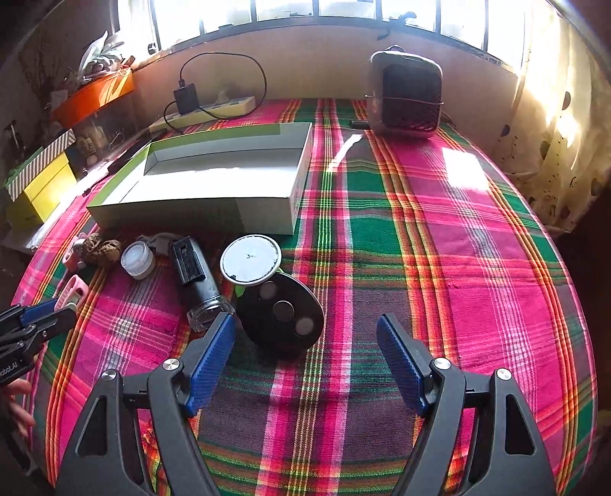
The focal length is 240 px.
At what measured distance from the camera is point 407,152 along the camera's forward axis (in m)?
0.266

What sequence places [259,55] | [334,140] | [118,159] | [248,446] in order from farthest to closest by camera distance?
1. [259,55]
2. [118,159]
3. [334,140]
4. [248,446]

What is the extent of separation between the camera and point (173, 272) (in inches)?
6.24

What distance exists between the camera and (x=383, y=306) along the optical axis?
13.4 cm

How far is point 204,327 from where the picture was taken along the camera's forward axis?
0.413 feet

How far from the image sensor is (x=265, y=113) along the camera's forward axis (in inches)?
15.48

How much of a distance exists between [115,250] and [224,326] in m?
0.139

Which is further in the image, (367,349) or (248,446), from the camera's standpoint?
(367,349)

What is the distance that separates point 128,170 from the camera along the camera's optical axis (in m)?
0.235

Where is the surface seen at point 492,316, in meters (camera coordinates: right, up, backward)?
(0.131, -0.041, -0.120)

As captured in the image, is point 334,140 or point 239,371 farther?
point 334,140

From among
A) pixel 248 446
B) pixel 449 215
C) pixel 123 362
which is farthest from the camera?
pixel 449 215

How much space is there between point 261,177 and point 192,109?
0.371 meters

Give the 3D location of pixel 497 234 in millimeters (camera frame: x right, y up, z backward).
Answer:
(184, 21, -167)

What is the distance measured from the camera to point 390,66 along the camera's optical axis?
0.701ft

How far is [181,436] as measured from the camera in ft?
0.133

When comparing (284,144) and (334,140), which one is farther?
(334,140)

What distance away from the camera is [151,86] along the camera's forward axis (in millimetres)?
422

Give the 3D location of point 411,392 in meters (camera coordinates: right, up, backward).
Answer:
(0.038, -0.048, -0.067)

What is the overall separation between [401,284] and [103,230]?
310mm

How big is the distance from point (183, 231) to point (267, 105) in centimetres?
40.5

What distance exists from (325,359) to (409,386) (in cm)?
5.5

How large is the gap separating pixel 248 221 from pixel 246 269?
0.059 m
